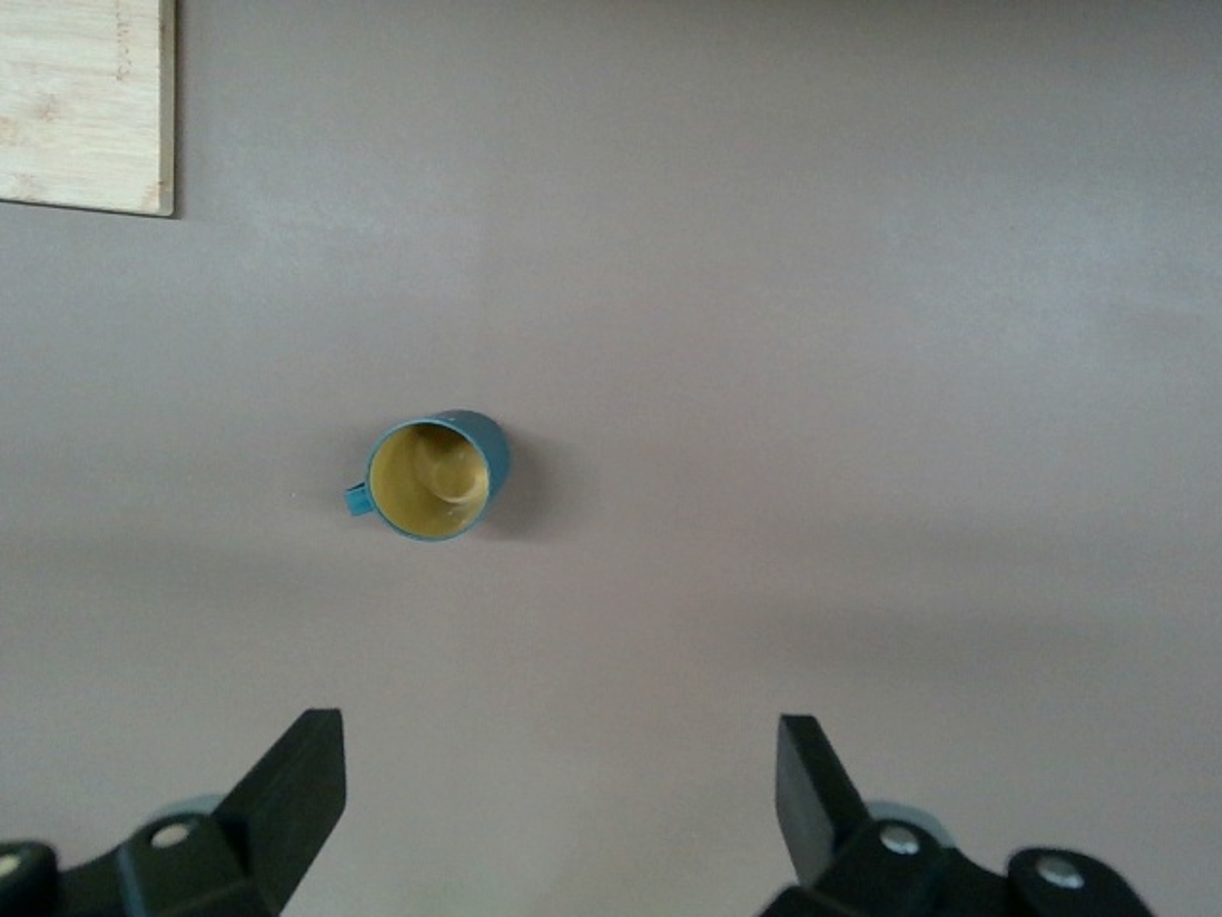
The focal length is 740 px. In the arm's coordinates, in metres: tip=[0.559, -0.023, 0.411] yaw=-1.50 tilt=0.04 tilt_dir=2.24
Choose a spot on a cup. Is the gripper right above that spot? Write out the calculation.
Cup: at (440, 467)
Where the gripper would land: (615, 464)
Gap right in the image ≈ -0.136 m
Gap up in the image ≈ -0.001 m
Image right, in the arm's axes = (cos(yaw), sin(yaw)) = (cos(-1.50), sin(-1.50)) = (0.071, -0.997)
Image up, in the arm's axes = (-sin(yaw), cos(yaw)) = (0.997, 0.071)
Move = gap right × image right + gap up × image up = -0.136 × (0.071, -0.997) + (-0.001) × (0.997, 0.071) = (-0.011, 0.136) m
Goal = tip + move = (0.559, -0.023) + (-0.011, 0.136) = (0.548, 0.113) m
Distance to move = √((-0.011)² + 0.136²) = 0.136 m
Lined up (within 0.02 m)? 0.136 ≥ 0.02, so no
